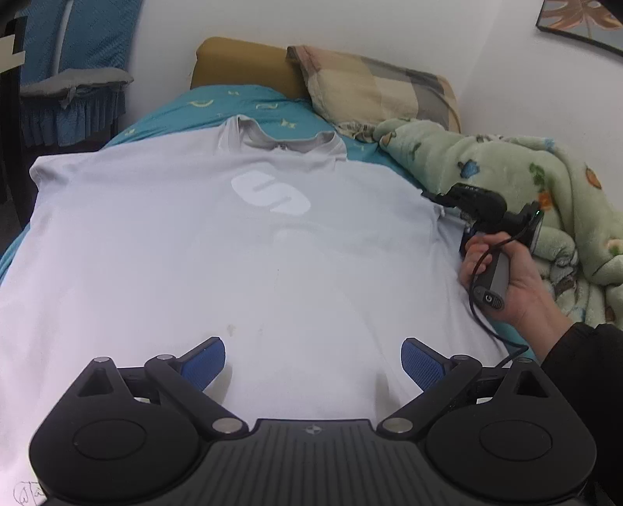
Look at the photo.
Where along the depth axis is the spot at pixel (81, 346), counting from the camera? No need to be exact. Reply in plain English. Looks like 146 millimetres.
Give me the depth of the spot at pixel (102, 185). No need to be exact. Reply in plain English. About 247 millimetres from the camera.
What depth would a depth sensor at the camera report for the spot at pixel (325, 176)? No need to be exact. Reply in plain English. The spot at pixel (325, 176) sits about 417 millimetres away.
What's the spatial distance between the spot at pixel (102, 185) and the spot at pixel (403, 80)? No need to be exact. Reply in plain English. About 1014 millimetres.
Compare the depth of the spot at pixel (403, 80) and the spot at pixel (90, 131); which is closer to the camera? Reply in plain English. I'd say the spot at pixel (90, 131).
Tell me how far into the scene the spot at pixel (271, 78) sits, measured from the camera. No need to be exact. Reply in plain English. Its depth is about 832 millimetres.
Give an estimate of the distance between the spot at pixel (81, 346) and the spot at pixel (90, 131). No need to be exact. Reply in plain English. Just about 957 millimetres.
